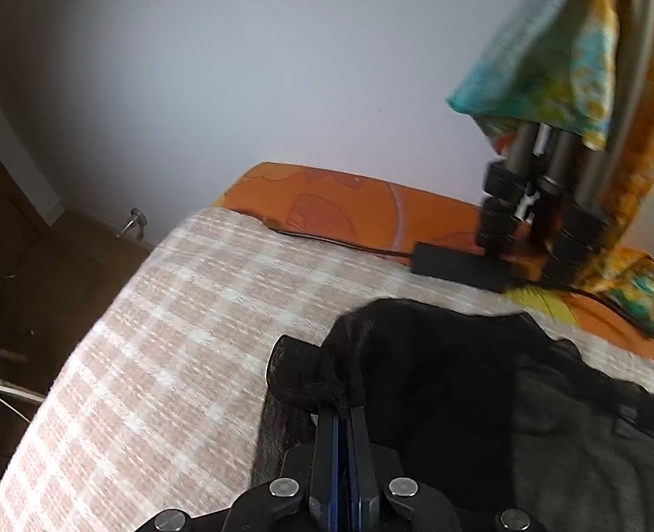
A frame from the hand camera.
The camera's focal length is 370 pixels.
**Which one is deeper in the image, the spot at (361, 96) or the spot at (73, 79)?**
the spot at (73, 79)

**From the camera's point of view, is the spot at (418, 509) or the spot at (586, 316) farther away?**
the spot at (586, 316)

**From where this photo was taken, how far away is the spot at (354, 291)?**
about 24.1cm

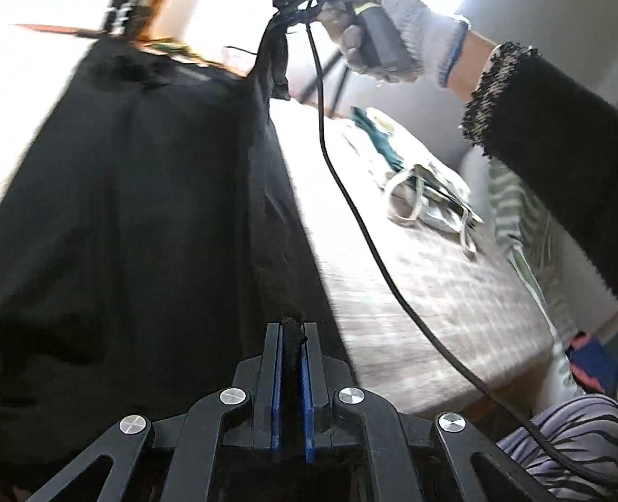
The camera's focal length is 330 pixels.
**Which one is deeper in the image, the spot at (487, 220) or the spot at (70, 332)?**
the spot at (487, 220)

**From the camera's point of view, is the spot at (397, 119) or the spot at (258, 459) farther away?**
the spot at (397, 119)

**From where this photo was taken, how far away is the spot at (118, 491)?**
about 4.1cm

